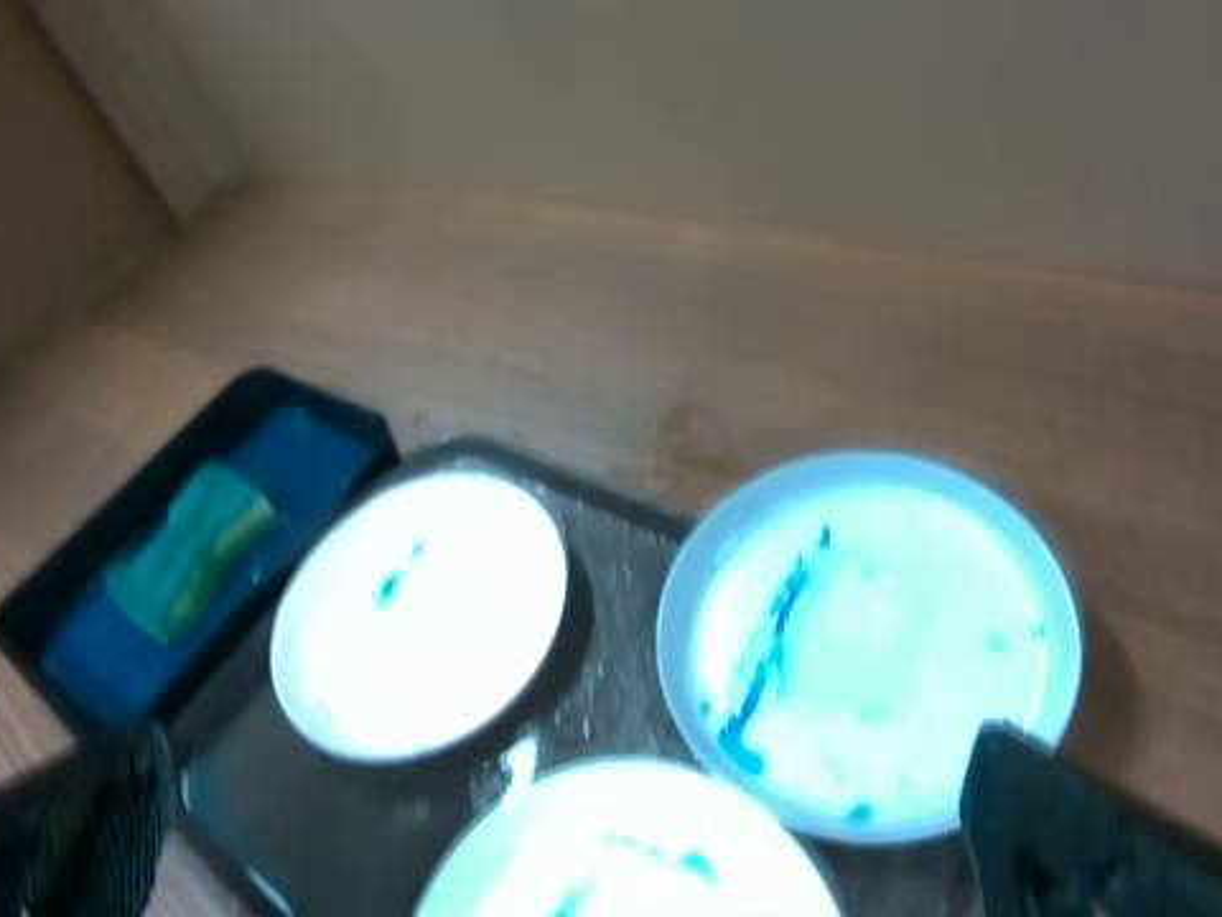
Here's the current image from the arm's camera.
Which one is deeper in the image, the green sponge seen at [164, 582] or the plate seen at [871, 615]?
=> The green sponge
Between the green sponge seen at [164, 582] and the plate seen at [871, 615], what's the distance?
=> Approx. 43.5 centimeters
